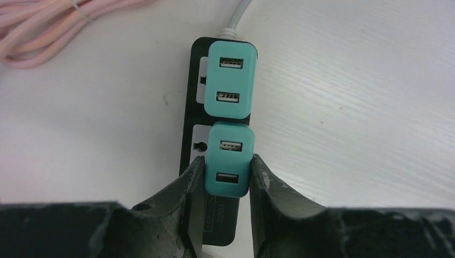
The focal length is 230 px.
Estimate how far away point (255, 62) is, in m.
0.13
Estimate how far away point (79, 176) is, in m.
0.21
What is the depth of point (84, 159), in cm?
20.4
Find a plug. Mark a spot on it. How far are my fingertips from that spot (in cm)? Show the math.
Where the fingertips would meet: pixel (228, 158), depth: about 14.9 cm
Plug: pixel (231, 136), depth: about 12.8 cm
Ahead = object depth - fingertip depth = 12.8 - 14.9 = -2.1 cm
Right of the fingertips: about 0.2 cm
Down from the fingertips: about -1.5 cm
Distance = sqrt(ahead^2 + right^2 + down^2) = sqrt((-2.1)^2 + 0.2^2 + (-1.5)^2) = 2.6 cm
